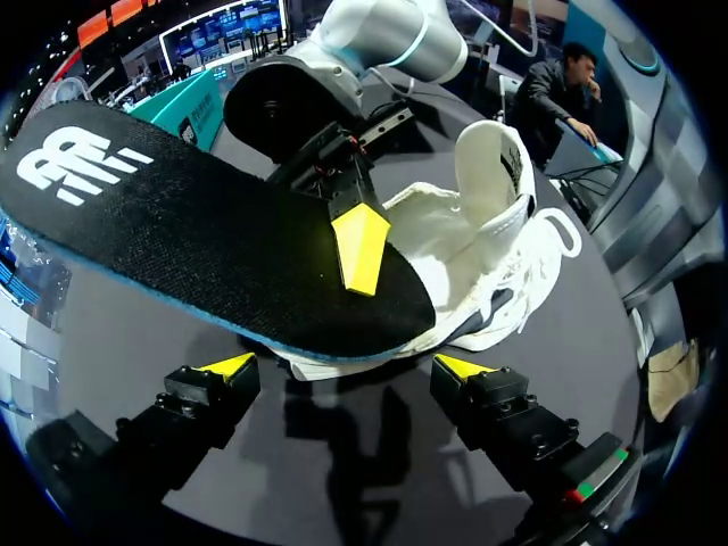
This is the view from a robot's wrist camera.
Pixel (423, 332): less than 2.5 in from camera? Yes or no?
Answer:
no
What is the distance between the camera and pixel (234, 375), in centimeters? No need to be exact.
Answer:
The camera is 7 cm from pixel (234, 375).
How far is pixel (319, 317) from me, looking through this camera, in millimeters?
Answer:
I'd estimate 89 mm.
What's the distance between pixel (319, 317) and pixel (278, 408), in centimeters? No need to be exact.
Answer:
It's about 13 cm.
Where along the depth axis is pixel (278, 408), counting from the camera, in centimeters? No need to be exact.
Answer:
Looks like 16 cm.
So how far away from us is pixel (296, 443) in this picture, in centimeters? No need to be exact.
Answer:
I'd estimate 15 cm.
